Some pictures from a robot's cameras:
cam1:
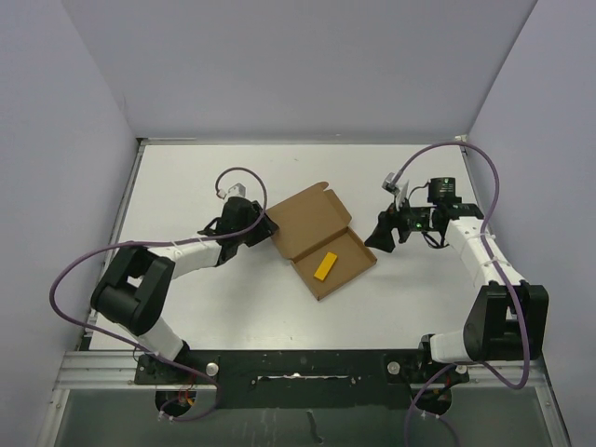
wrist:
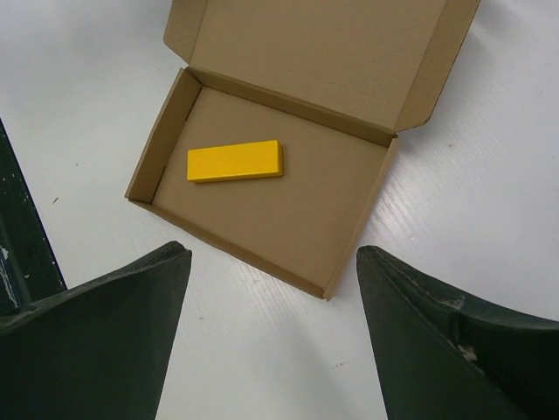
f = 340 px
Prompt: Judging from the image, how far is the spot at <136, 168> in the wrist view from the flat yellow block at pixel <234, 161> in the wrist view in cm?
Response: roughly 9.1 cm

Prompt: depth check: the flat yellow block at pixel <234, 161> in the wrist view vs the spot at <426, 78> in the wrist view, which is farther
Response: The farther one is the flat yellow block at pixel <234, 161> in the wrist view.

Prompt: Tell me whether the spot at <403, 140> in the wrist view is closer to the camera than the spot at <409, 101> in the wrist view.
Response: no

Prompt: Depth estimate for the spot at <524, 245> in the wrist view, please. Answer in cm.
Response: About 24.5 cm from the camera.

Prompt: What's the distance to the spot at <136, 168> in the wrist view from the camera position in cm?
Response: Estimated at 31.2 cm.

